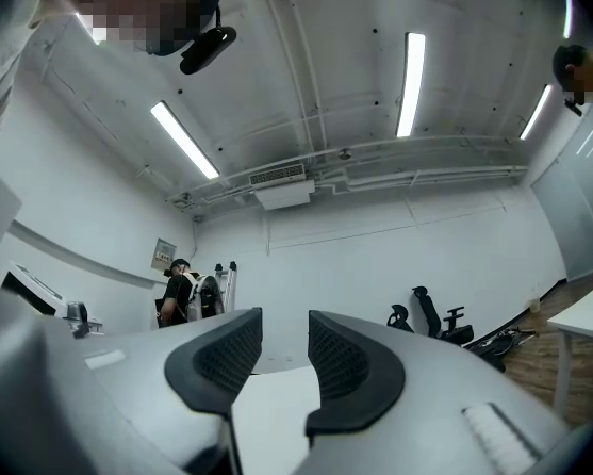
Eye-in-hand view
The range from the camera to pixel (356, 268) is 584.2 centimeters.
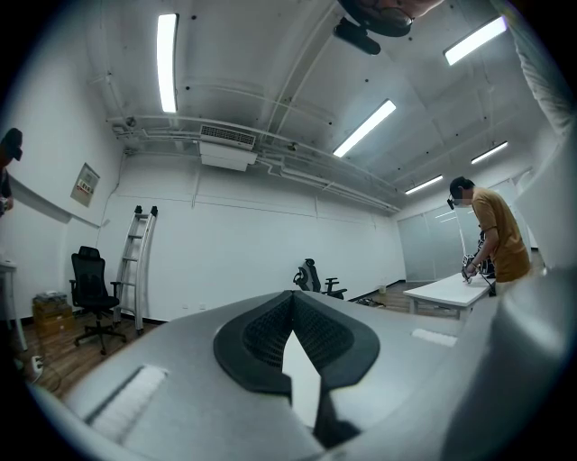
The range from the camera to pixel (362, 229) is 886.7 centimeters.
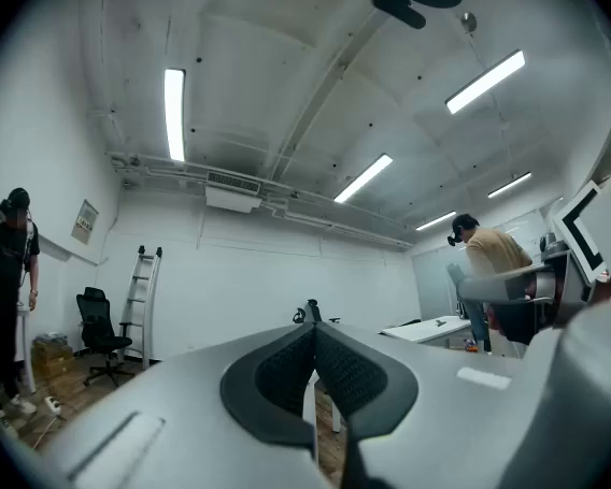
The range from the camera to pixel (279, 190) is 749.6 centimeters.
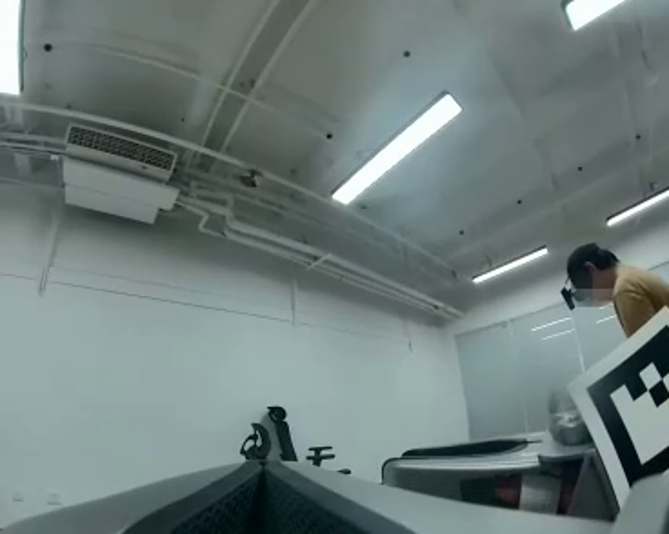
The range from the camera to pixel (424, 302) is 1052.0 centimeters.
